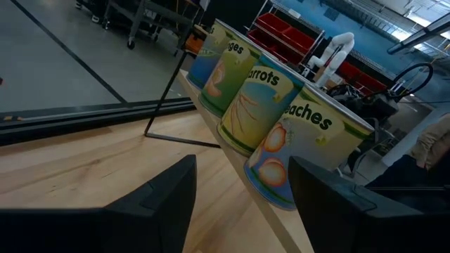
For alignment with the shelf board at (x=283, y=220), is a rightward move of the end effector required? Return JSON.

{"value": true}

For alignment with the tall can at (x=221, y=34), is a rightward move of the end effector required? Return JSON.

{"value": false}

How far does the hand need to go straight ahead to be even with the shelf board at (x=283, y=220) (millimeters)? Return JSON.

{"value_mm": 59}

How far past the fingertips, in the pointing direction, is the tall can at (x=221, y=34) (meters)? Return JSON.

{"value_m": 0.253}

